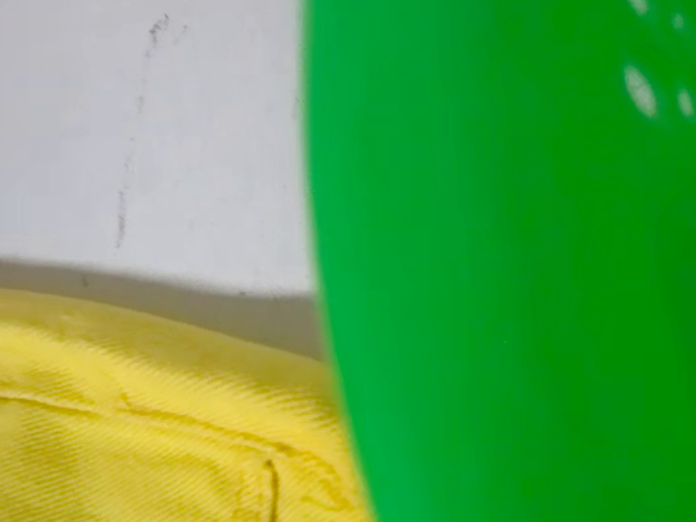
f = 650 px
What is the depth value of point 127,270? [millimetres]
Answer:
Approx. 191 millimetres
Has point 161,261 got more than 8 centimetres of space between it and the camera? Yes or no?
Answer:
Yes
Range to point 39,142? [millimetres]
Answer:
Approx. 217 millimetres
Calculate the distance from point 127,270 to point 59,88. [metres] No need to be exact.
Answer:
Approx. 0.06 metres
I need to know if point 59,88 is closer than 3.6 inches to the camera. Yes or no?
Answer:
No
